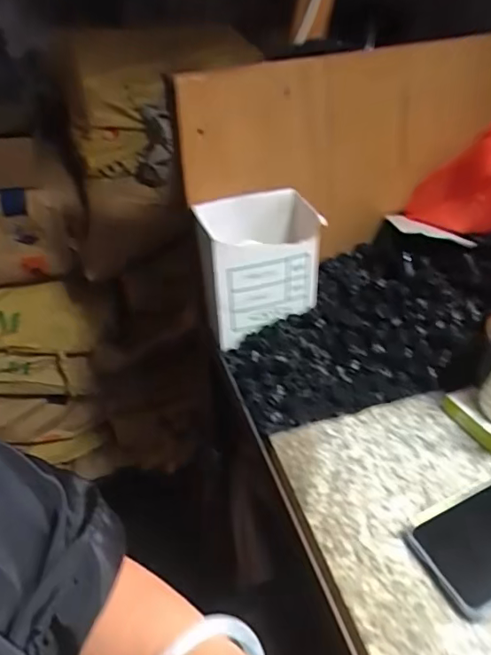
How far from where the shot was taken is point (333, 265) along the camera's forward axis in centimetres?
64.4

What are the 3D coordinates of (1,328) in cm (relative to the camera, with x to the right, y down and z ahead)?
(-49.5, 0.3, 105.1)

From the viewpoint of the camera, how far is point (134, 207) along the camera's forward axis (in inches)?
41.02

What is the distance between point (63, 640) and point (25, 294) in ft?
2.845

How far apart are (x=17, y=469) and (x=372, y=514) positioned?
26.2 cm

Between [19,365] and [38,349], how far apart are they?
74 mm

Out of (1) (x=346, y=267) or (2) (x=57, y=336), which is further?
(2) (x=57, y=336)

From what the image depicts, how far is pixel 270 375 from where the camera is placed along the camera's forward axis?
53.4 centimetres

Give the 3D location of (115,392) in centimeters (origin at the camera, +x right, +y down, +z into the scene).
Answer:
(-29.7, 14.9, 118.6)

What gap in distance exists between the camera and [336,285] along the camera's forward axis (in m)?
0.618

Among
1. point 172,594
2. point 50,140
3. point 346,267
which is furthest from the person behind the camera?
point 50,140

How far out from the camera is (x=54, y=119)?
1138 millimetres

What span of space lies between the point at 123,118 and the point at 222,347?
57.6 cm

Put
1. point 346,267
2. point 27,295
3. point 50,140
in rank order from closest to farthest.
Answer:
point 346,267 → point 27,295 → point 50,140

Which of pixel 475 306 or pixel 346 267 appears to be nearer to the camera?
pixel 475 306

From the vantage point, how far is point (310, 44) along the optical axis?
0.504 metres

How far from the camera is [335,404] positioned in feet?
1.712

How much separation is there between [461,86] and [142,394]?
875 millimetres

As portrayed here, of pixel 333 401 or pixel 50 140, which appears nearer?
pixel 333 401

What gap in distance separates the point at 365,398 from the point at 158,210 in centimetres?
66.8

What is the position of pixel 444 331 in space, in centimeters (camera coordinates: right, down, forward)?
(20.6, 0.4, 53.6)

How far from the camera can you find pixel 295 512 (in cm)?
41.6

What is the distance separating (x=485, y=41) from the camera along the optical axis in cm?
54.6
